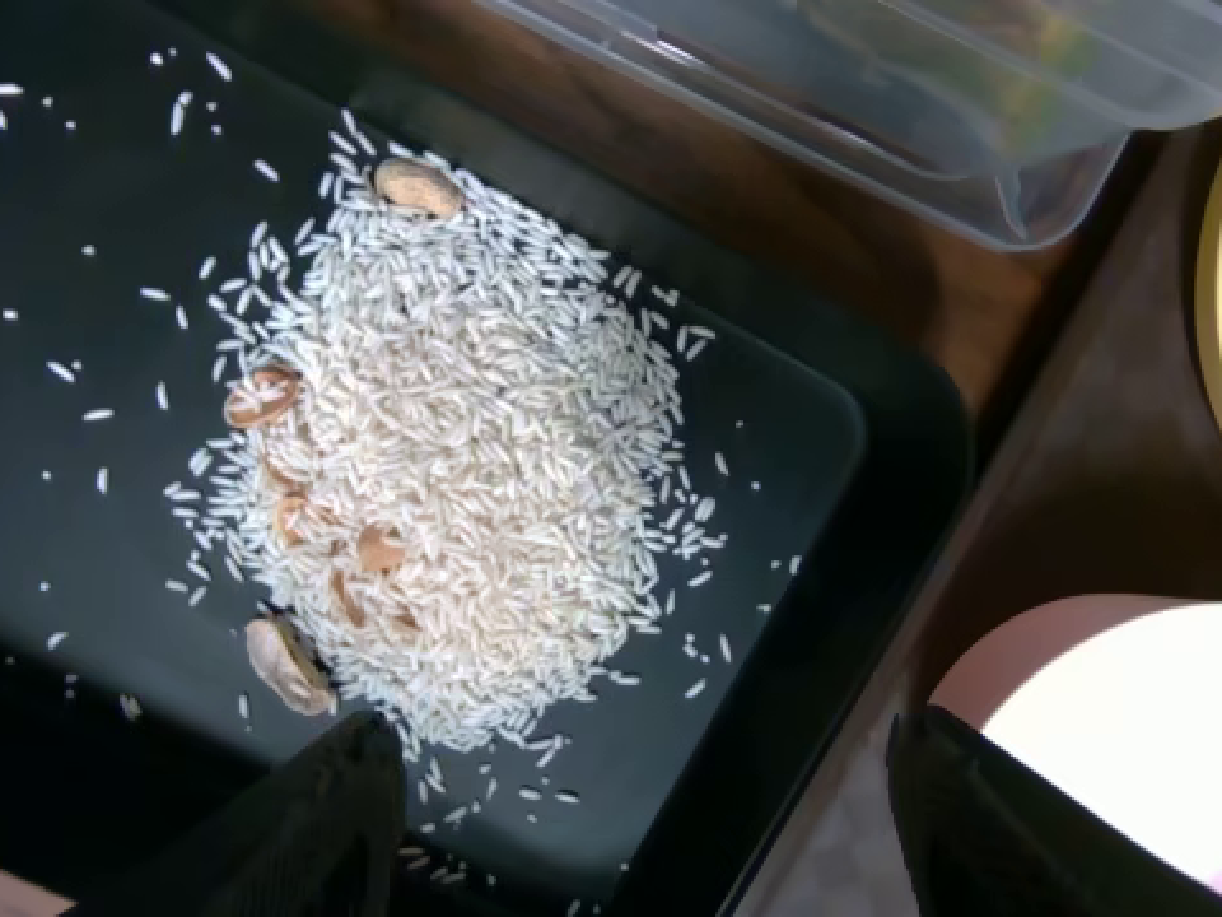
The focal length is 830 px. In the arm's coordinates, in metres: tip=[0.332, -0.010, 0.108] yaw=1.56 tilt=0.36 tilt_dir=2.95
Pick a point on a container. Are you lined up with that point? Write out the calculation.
Container: at (966, 103)
Going straight down, the gripper lands at: (606, 548)
Gap right in the image ≈ 0.077 m
Gap up in the image ≈ 0.104 m
Image right, in the arm's axes = (cos(yaw), sin(yaw)) = (cos(1.56), sin(1.56)) = (0.011, 1.000)
Image up, in the arm's axes = (-sin(yaw), cos(yaw)) = (-1.000, 0.011)
Move = gap right · image right + gap up · image up = 0.077 · (0.011, 1.000) + 0.104 · (-1.000, 0.011) = (-0.103, 0.078) m
New position = tip + move = (0.332, -0.010) + (-0.103, 0.078) = (0.229, 0.068) m
Length of the move = √((-0.103)² + 0.078²) = 0.129 m
Lined up (within 0.02 m)? 0.129 ≥ 0.02, so no
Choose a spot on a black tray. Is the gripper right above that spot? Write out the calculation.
Black tray: at (3, 765)
Going straight down, the gripper lands at: (606, 548)
Gap right in the image ≈ -0.141 m
Gap up in the image ≈ -0.050 m
Image right, in the arm's axes = (cos(yaw), sin(yaw)) = (cos(1.56), sin(1.56)) = (0.011, 1.000)
Image up, in the arm's axes = (-sin(yaw), cos(yaw)) = (-1.000, 0.011)
Move = gap right · image right + gap up · image up = -0.141 · (0.011, 1.000) + (-0.050) · (-1.000, 0.011) = (0.048, -0.142) m
New position = tip + move = (0.332, -0.010) + (0.048, -0.142) = (0.380, -0.152) m
Length of the move = √(0.048² + (-0.142)²) = 0.150 m
Lined up (within 0.02 m)? 0.150 ≥ 0.02, so no
